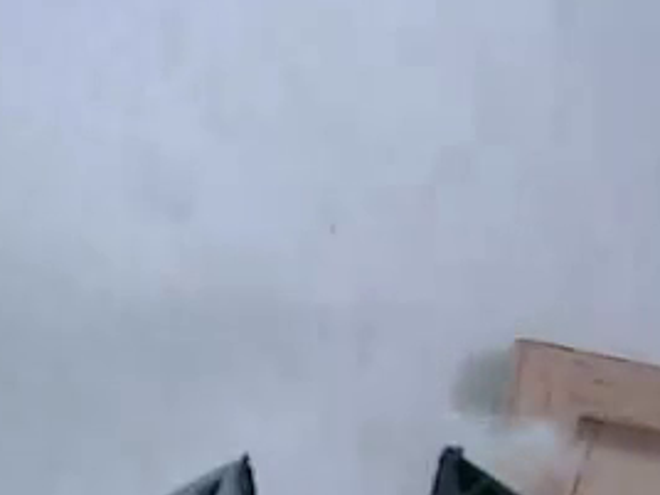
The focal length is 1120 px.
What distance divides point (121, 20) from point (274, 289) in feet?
0.14

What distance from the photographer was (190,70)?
158 mm

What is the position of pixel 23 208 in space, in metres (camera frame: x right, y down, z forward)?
(-0.042, -0.005, 0.154)

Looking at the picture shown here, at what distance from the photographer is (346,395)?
0.15m

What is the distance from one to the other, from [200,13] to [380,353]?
5.4cm

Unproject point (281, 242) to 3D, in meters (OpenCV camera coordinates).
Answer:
(-0.007, -0.001, 0.156)

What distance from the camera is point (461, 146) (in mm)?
160

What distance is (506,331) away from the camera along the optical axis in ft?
0.52

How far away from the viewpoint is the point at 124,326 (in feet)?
0.50

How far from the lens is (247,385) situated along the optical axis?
15.4 centimetres

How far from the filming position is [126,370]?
15.3 centimetres

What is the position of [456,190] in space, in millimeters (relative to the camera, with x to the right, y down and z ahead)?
(18, -8, 159)

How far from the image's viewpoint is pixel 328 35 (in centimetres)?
16.0

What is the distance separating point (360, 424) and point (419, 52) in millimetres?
53

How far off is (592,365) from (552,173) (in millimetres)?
28

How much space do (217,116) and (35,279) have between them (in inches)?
1.34

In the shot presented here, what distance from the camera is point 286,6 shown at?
0.16 meters

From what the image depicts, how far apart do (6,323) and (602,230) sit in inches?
3.32
